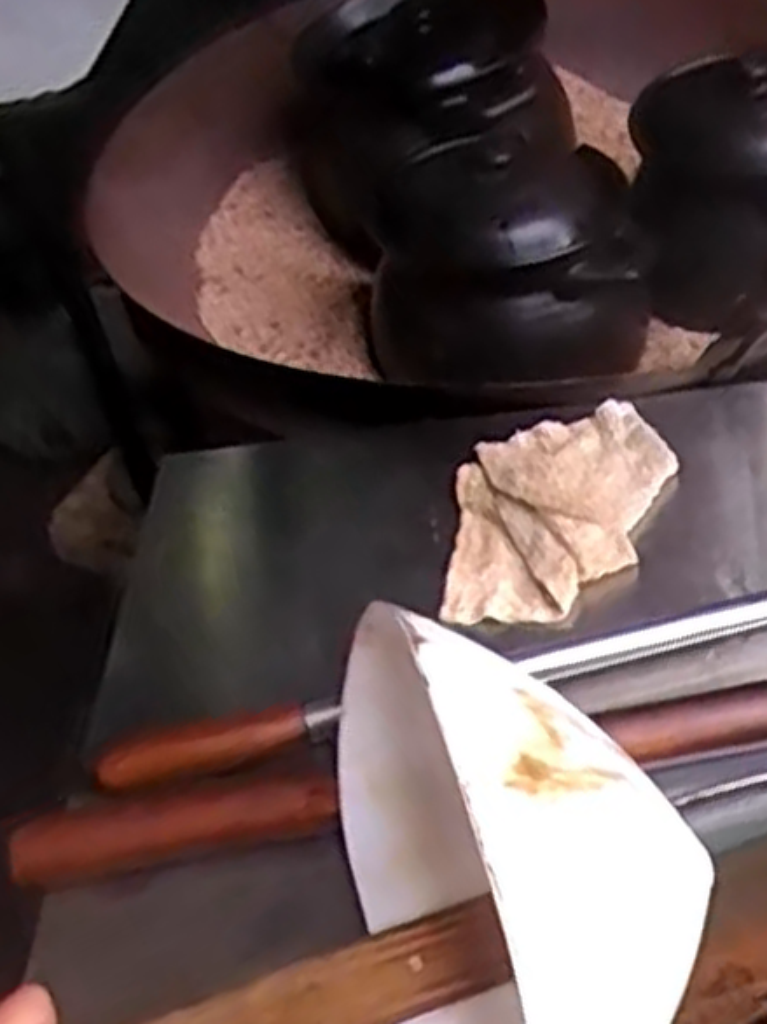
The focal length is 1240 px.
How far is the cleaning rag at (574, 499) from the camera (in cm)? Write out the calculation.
Edges: (453, 482), (676, 482)
Real size ≈ 14.0 cm
Apparent size = 676 - 453 = 223 px
Depth = focal length · real size / apparent size = 1240 · 14.0 / 223 = 77.8 cm
